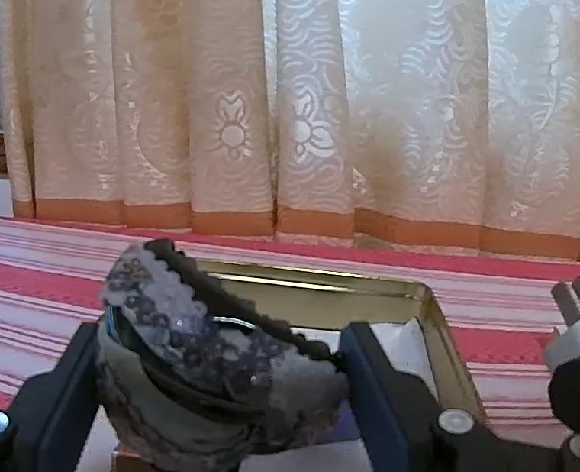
In the comparison between the surface at <449, 283> and the surface at <70, 277>, the closer to the camera is the surface at <70, 277>.
Out of the surface at <457, 230> and the surface at <554, 360>, closest to the camera is the surface at <554, 360>.
The distance from the surface at <457, 230> to the surface at <51, 225> is 19.3 inches.
Seen from the camera, the surface at <406, 137> lies at a depth of 19.4 inches.
